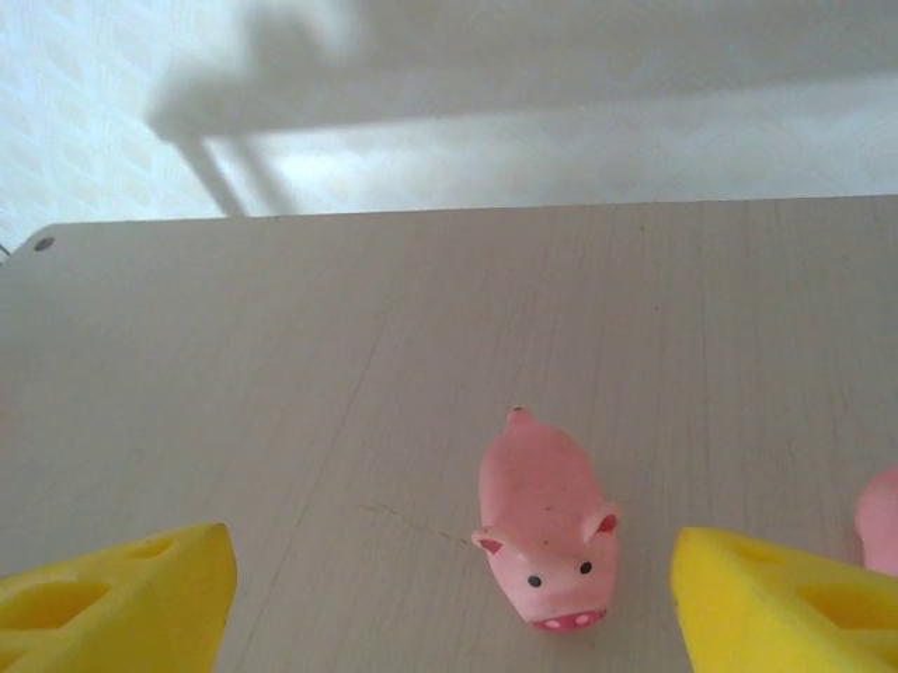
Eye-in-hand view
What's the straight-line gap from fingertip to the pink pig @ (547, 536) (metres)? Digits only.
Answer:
0.033
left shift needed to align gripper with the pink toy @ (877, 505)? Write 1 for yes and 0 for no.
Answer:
0
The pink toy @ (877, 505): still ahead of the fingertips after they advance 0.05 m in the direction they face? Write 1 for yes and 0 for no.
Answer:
0
